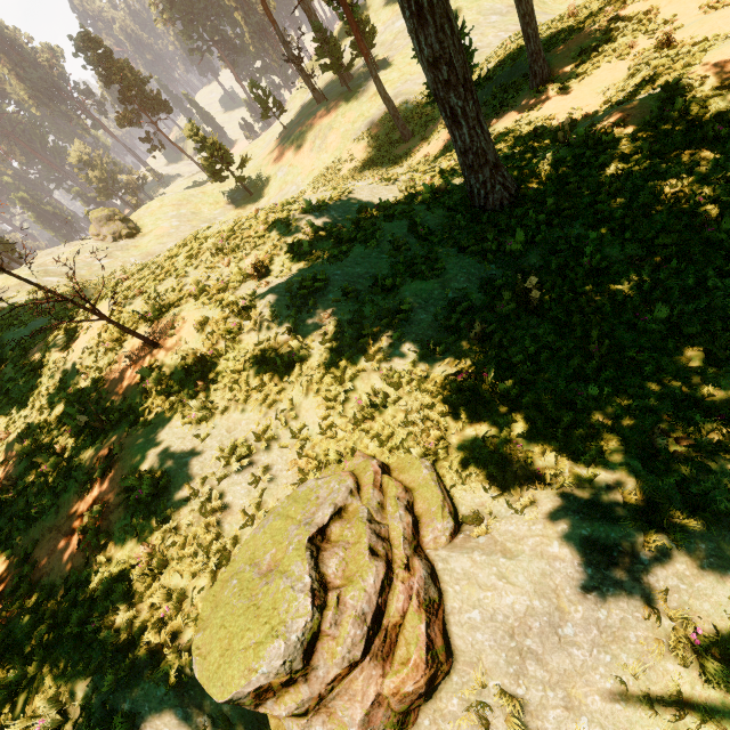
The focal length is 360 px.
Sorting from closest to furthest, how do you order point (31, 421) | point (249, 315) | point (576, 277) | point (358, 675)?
point (358, 675) → point (576, 277) → point (249, 315) → point (31, 421)

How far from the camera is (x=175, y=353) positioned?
32.8ft

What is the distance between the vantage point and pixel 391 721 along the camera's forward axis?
13.0 feet

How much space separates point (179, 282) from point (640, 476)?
12906 millimetres

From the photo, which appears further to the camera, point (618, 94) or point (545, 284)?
point (618, 94)

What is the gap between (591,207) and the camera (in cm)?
923

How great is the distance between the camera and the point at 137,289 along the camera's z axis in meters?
12.8

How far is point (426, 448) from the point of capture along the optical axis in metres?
6.60

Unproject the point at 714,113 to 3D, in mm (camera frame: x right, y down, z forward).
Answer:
(8748, -6293, 9133)

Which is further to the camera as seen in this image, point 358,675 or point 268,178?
point 268,178

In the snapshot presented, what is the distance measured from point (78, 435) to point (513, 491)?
10864 millimetres

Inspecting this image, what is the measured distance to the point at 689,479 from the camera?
198 inches

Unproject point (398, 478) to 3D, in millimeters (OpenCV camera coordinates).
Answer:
(582, 1964, 6316)

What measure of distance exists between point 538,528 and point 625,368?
10.6ft

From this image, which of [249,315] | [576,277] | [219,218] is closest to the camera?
[576,277]

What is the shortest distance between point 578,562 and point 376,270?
7.82m

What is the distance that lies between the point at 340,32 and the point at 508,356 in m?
62.7

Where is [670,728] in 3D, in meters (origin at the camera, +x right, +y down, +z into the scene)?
(3.47, 4.14, 4.16)

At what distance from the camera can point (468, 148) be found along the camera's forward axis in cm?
938

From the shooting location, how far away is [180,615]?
228 inches

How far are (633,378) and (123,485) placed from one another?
9.38 metres

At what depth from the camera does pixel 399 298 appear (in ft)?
29.0
